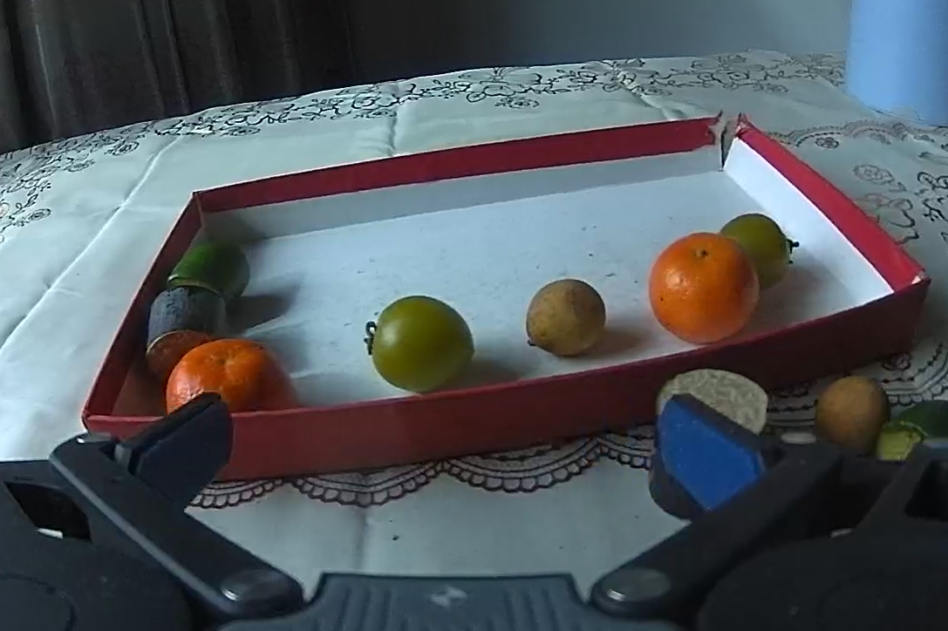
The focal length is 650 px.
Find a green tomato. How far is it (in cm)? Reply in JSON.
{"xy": [419, 341], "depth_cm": 22.0}
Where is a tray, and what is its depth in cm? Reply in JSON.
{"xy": [473, 227], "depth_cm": 34.2}
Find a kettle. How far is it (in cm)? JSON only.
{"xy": [928, 45], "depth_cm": 41.9}
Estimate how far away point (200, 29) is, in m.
0.917
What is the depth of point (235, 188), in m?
0.348
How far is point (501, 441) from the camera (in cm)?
20.0
